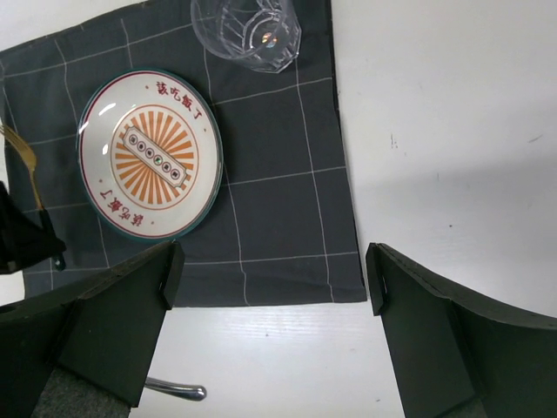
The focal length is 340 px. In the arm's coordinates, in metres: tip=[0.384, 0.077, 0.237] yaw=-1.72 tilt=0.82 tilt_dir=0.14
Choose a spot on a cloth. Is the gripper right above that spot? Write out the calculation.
Cloth: pixel (273, 243)
Spot straight below the gripper: (344, 206)
Error right in the image ~ -0.077 m
Error up in the image ~ -0.044 m
Image right, in the arm's axes = (cos(yaw), sin(yaw)) = (cos(-1.72), sin(-1.72)) = (-0.149, -0.989)
Image up, in the arm's axes = (-sin(yaw), cos(yaw)) = (0.989, -0.149)
Move = error right * image right + error up * image up = -0.077 * (-0.149, -0.989) + (-0.044) * (0.989, -0.149) = (-0.032, 0.083) m
New position = tip + move = (0.384, 0.077) + (-0.032, 0.083) = (0.352, 0.160) m
Length of the move = sqrt((-0.032)**2 + 0.083**2) = 0.089 m
Lined up (within 0.02 m)? 0.089 >= 0.02, so no
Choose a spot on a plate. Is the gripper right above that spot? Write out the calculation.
Plate: pixel (150, 148)
Spot straight below the gripper: (344, 206)
Error right in the image ~ -0.231 m
Error up in the image ~ 0.064 m
Image right, in the arm's axes = (cos(yaw), sin(yaw)) = (cos(-1.72), sin(-1.72)) = (-0.149, -0.989)
Image up, in the arm's axes = (-sin(yaw), cos(yaw)) = (0.989, -0.149)
Move = error right * image right + error up * image up = -0.231 * (-0.149, -0.989) + 0.064 * (0.989, -0.149) = (0.098, 0.219) m
New position = tip + move = (0.384, 0.077) + (0.098, 0.219) = (0.482, 0.296) m
Length of the move = sqrt(0.098**2 + 0.219**2) = 0.240 m
Lined up (within 0.02 m)? 0.240 >= 0.02, so no
